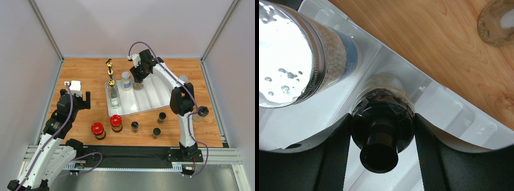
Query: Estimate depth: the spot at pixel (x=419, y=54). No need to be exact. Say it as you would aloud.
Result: Twenty-three centimetres
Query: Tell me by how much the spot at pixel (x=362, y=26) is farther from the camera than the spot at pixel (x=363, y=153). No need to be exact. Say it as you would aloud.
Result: Twelve centimetres
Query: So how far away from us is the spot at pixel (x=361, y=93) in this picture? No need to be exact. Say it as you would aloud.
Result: Fifteen centimetres
